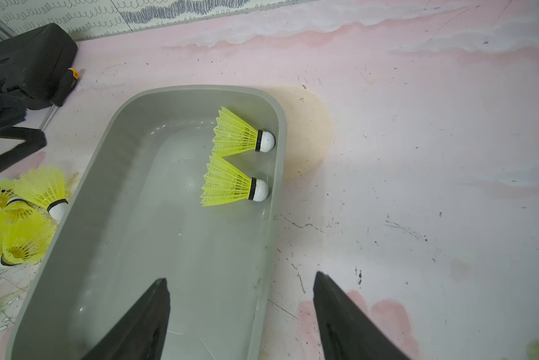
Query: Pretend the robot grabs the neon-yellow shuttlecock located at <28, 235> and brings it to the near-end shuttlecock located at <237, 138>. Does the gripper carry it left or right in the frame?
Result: right
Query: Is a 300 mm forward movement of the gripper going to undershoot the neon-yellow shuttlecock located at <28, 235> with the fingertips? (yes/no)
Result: no
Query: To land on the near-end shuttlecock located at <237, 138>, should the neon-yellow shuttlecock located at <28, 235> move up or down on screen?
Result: up
